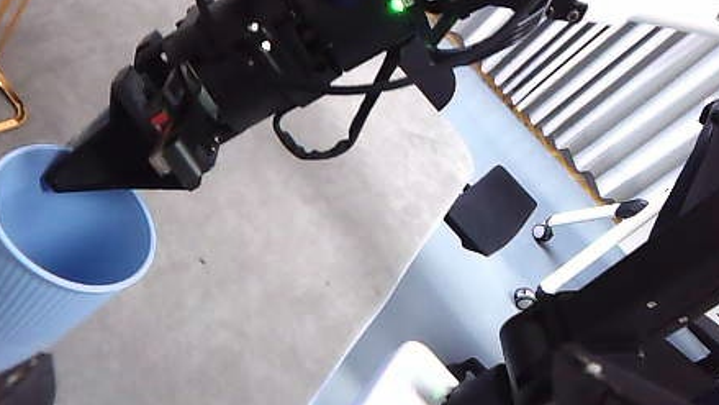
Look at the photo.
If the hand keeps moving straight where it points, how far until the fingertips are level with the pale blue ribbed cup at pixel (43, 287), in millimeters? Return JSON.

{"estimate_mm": 189}

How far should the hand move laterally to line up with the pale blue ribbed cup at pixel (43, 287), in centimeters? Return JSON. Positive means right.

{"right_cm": -11.8}

